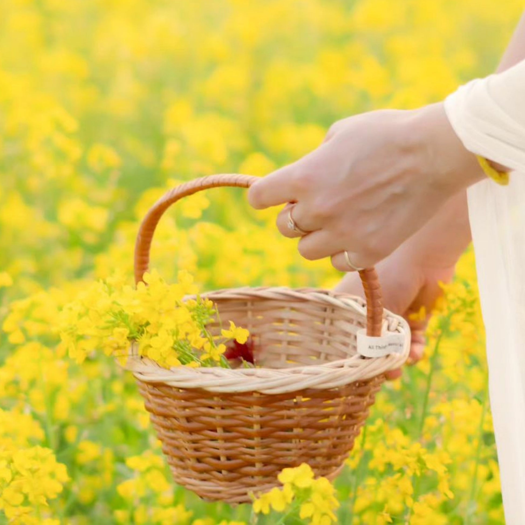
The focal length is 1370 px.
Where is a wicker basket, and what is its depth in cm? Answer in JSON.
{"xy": [273, 395], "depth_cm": 94.0}
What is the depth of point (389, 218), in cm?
91.2
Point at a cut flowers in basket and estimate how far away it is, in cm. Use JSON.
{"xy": [148, 324], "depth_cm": 98.7}
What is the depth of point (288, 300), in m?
1.118
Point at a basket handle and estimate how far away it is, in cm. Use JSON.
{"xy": [239, 181], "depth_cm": 97.8}
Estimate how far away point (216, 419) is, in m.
0.955
